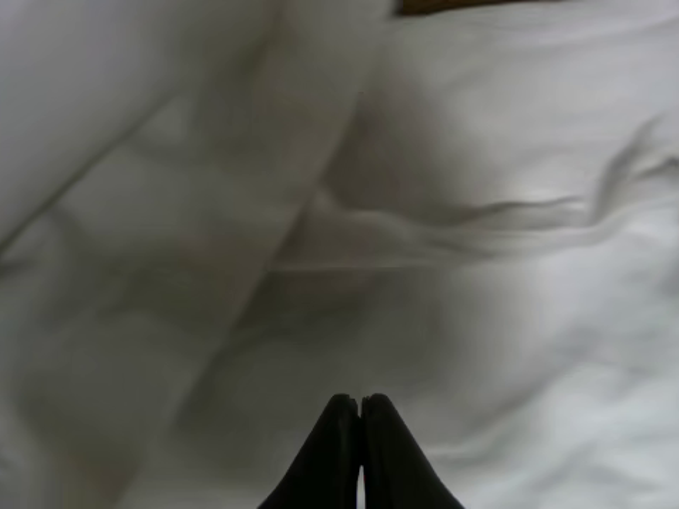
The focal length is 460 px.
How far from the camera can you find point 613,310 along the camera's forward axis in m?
0.12

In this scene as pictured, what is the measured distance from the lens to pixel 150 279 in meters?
0.11

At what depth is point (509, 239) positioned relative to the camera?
12.0cm

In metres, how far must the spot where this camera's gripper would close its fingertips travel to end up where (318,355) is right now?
0.02

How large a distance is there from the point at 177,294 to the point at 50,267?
28 mm

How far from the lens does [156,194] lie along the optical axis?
0.360 ft

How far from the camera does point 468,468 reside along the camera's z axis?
0.374 ft

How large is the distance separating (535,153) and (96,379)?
122 mm

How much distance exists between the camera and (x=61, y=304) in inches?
4.15

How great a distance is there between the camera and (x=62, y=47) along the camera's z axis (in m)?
0.10

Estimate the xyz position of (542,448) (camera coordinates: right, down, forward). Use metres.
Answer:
(0.054, 0.052, 0.118)

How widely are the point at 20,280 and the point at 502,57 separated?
13.1cm

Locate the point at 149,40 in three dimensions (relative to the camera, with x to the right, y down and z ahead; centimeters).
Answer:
(-4.4, -5.0, 10.8)

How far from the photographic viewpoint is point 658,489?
0.12 metres

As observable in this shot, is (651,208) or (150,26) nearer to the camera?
(150,26)

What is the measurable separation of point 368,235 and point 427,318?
26 mm

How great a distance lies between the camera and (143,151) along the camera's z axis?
10.9cm

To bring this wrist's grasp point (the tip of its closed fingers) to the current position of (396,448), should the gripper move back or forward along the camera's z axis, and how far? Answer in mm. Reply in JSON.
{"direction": "back", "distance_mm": 27}

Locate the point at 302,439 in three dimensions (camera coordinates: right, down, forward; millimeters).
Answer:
(-9, 43, 108)

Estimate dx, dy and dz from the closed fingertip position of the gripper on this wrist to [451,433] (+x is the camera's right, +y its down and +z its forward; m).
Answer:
(0.025, 0.011, 0.019)

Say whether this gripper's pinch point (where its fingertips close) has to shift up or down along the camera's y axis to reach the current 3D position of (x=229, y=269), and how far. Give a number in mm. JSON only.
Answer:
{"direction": "up", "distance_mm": 30}

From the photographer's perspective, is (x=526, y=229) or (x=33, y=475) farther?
(x=526, y=229)

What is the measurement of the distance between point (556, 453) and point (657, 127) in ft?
0.32

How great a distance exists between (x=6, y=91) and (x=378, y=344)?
0.10 m
